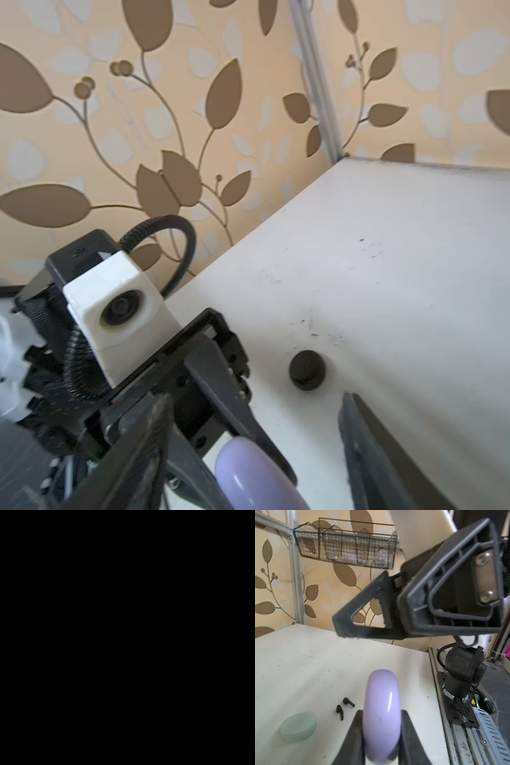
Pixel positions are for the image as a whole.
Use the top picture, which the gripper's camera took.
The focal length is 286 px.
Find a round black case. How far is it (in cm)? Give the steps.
Position in the image: (307, 369)
Edge pixels: (292, 380), (323, 361)
Apparent span = sqrt((323 - 292)**2 + (380 - 361)**2) = 36 px
True span ~ 4.6 cm
Depth = focal length * true span / apparent span = 286 * 4.6 / 36 = 36.5 cm
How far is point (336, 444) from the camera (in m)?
0.310
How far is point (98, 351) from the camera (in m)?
0.144
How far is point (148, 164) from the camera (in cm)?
62.9
